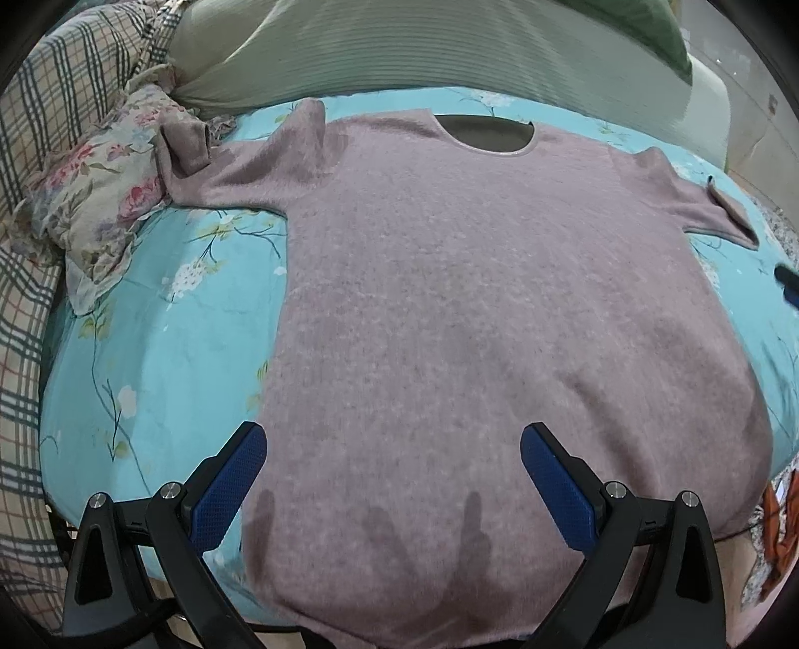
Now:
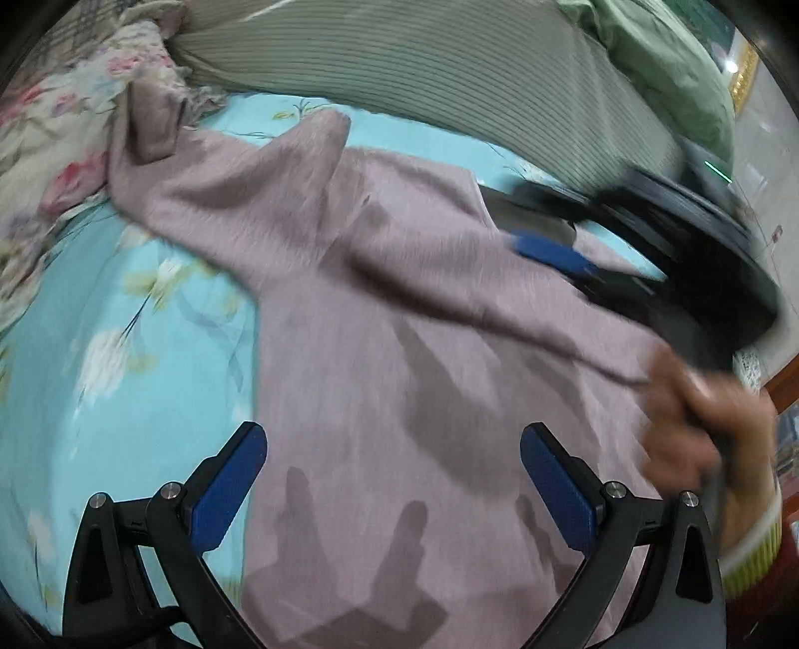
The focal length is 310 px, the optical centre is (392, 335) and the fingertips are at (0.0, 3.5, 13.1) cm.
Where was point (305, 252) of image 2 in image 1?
[312, 183]
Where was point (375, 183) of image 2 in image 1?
[355, 138]
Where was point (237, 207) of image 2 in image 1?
[264, 175]
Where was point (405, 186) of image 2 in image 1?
[378, 133]
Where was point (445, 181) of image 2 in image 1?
[407, 120]
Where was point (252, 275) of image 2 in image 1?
[281, 203]
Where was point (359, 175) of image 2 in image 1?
[343, 136]
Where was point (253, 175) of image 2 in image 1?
[269, 153]
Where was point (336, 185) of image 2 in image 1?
[329, 147]
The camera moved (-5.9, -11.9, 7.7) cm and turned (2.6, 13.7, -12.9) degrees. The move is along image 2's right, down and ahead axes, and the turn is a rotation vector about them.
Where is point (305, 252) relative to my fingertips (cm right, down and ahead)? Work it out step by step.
Match in image 1: (312, 183)
Lens distortion: too large to triangulate
Depth by eye ≈ 21.3 cm
Right of the camera ≈ -6.3 cm
Down from the camera ≈ -6.0 cm
Offset = (right, down, depth) - fingertips = (-6.3, -6.0, 21.3) - (0.0, 3.5, 13.1) = (-6.3, -9.5, 8.2) cm
Between the fingers? no
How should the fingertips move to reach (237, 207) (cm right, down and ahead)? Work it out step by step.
Match in image 1: (264, 175)
Lens distortion: too large to triangulate
Depth by eye ≈ 21.3 cm
Right of the camera ≈ -12.5 cm
Down from the camera ≈ -10.3 cm
Offset = (right, down, depth) - fingertips = (-12.5, -10.3, 21.3) - (0.0, 3.5, 13.1) = (-12.5, -13.8, 8.2) cm
Between the fingers? no
